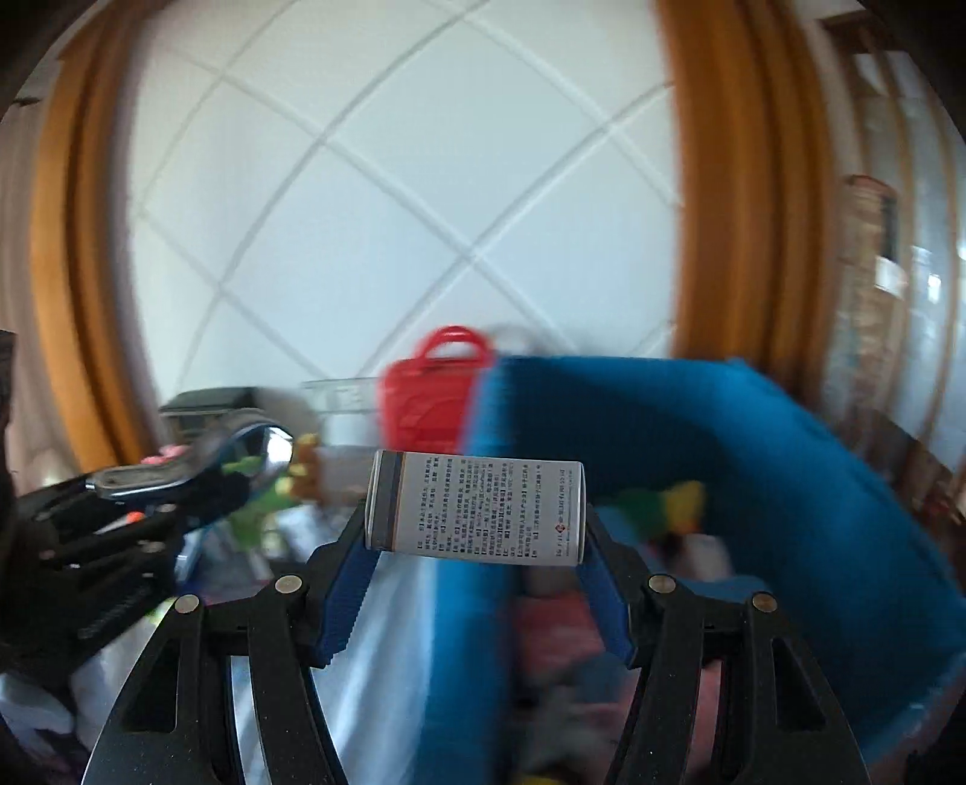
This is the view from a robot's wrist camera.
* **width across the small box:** 3 cm
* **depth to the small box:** 9 cm
